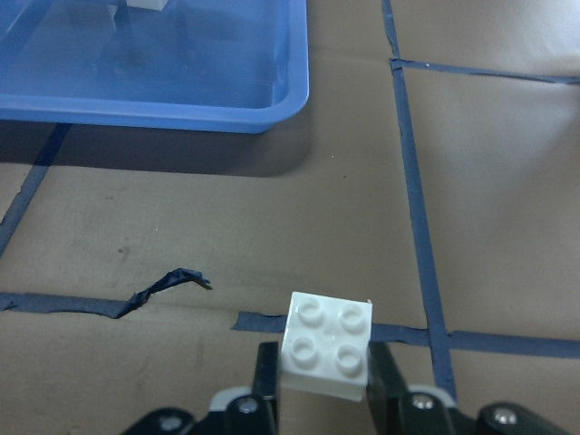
Could you tell me the width of the block at <327, 335>?

~3.0 centimetres

